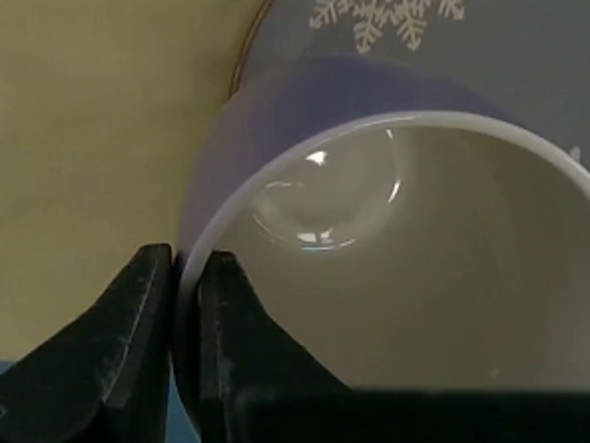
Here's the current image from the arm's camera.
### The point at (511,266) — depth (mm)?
177 millimetres

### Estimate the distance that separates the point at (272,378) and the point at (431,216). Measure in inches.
5.2 inches

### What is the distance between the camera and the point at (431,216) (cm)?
20.9 centimetres

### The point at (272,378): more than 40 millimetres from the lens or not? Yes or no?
yes

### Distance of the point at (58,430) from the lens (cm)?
6.4 centimetres

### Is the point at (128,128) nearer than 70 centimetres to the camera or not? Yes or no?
yes

